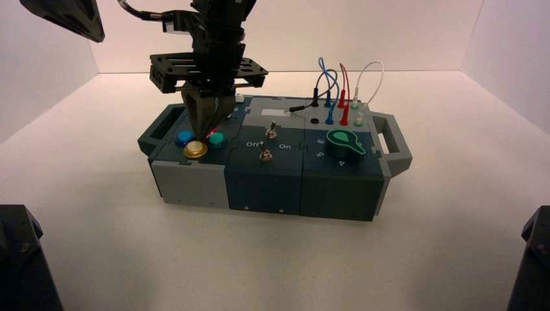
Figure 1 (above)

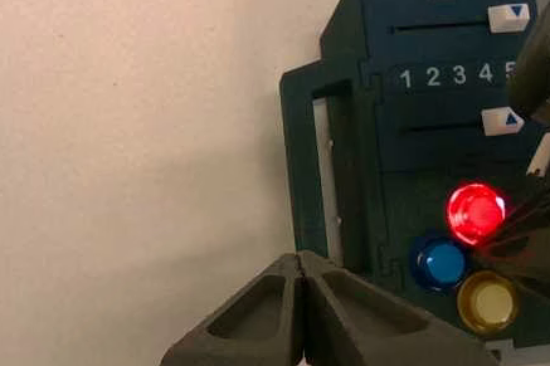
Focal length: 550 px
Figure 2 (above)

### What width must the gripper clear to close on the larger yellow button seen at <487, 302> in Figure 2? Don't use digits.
Three centimetres.

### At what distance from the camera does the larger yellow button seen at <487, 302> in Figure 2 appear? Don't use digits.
Twenty-eight centimetres.

